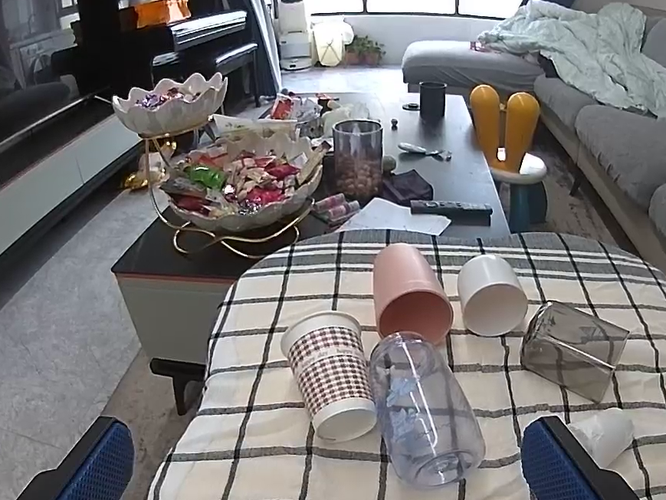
Along the horizontal axis of the image, is the patterned paper cup near x=329, y=375 left or right of the small white plastic cup near x=600, y=432?
=> left
Is a gripper opening of 30 millimetres wide enough to fit around the patterned paper cup near x=329, y=375? Write 1 for yes and 0 for no.
=> 0
Direction in the image for moving the pink cup near x=408, y=291 to the patterned paper cup near x=329, y=375? Answer up or down.
=> down
In the camera view, which way is the pink cup near x=408, y=291 from the small white plastic cup near x=600, y=432: left or right?
=> left
Please state whether the small white plastic cup near x=600, y=432 is down or up from the pink cup near x=408, y=291 in the image frame.
=> down
